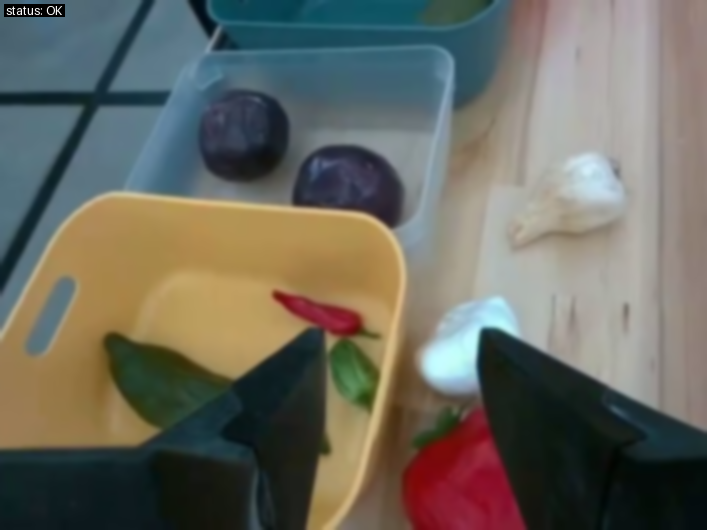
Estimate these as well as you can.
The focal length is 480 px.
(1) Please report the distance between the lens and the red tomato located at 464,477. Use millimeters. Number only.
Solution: 183
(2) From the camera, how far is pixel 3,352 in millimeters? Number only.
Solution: 248
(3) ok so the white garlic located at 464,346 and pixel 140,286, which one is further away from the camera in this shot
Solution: pixel 140,286
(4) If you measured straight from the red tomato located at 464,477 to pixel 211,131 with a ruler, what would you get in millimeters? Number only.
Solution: 257
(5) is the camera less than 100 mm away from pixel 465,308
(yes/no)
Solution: no
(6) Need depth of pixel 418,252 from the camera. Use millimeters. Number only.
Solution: 299
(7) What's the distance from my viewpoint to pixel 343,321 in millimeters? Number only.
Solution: 279
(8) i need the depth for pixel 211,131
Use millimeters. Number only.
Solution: 318
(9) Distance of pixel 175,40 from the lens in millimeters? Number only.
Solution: 1882
